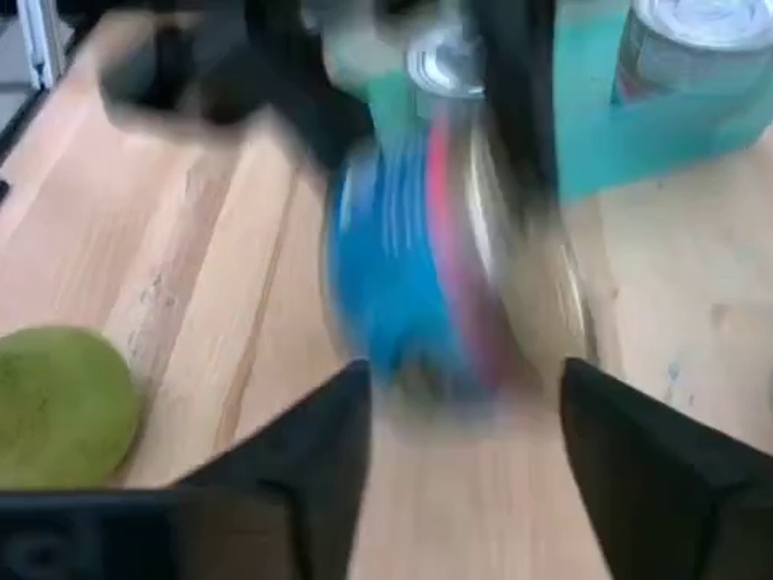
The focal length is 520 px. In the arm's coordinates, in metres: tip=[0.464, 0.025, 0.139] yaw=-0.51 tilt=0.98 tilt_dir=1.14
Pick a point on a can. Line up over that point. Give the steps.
Can: pixel (427, 290)
Where the gripper would land: (475, 522)
Offset right in the picture ~ -0.008 m
Offset up in the picture ~ 0.024 m
Picture right, in the arm's axes = (cos(yaw), sin(yaw)) = (cos(-0.51), sin(-0.51)) = (0.873, -0.488)
Picture up, in the arm's axes = (-sin(yaw), cos(yaw)) = (0.488, 0.873)
Move = offset right * picture right + offset up * picture up = -0.008 * (0.873, -0.488) + 0.024 * (0.488, 0.873) = (0.005, 0.025) m
New position = tip + move = (0.464, 0.025) + (0.005, 0.025) = (0.469, 0.050) m
Length of the move = sqrt(0.005**2 + 0.025**2) = 0.025 m
Lined up already (within 0.02 m)? 0.025 >= 0.02, so no
